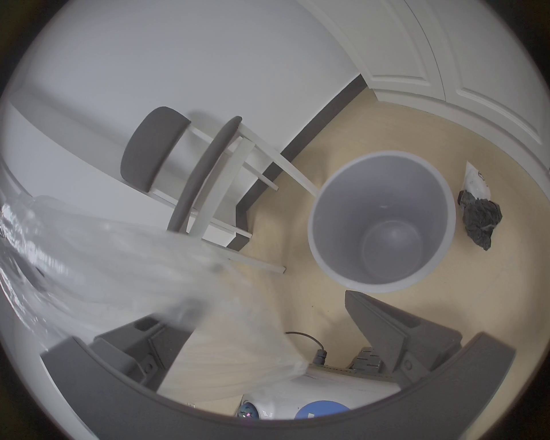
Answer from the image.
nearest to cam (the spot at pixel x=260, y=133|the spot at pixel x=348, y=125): The spot at pixel x=348, y=125
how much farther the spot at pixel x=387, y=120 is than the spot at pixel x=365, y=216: 119 millimetres
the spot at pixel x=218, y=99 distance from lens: 588 millimetres
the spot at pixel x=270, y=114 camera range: 693 millimetres
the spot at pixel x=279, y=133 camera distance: 772 millimetres
